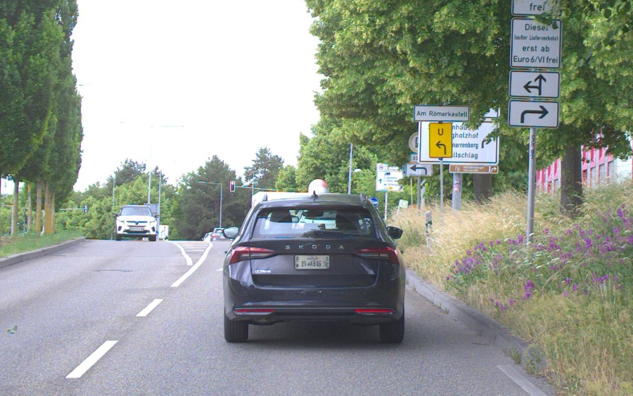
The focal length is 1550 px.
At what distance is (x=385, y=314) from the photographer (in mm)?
13789

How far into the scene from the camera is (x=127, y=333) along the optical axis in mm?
16312

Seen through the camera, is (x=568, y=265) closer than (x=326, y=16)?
Yes

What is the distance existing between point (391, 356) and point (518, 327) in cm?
172

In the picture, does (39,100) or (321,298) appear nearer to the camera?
(321,298)

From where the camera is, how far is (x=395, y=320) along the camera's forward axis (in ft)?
45.5

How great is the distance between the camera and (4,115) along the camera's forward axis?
42.0 meters

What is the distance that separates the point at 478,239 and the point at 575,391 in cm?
877

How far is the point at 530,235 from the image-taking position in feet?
66.5

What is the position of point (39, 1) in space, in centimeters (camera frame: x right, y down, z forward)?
(-750, -528, 4186)

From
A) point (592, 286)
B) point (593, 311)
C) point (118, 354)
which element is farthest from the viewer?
point (592, 286)

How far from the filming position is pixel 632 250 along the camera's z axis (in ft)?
56.9

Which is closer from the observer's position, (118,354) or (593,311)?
(593,311)

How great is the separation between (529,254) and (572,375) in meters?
6.74

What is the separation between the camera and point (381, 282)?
13900 millimetres

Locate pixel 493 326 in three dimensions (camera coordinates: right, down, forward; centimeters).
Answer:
(183, 132, 1600)

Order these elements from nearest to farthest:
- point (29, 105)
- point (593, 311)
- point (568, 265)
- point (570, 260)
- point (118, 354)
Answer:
point (593, 311) → point (118, 354) → point (568, 265) → point (570, 260) → point (29, 105)

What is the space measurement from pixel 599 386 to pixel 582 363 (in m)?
1.24

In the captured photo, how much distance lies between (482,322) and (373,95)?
81.3 feet

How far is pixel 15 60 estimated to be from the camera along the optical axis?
1631 inches

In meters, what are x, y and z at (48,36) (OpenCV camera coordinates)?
(-7.26, -4.35, 41.89)

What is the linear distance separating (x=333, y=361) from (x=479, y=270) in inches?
215

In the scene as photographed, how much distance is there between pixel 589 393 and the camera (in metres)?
11.0
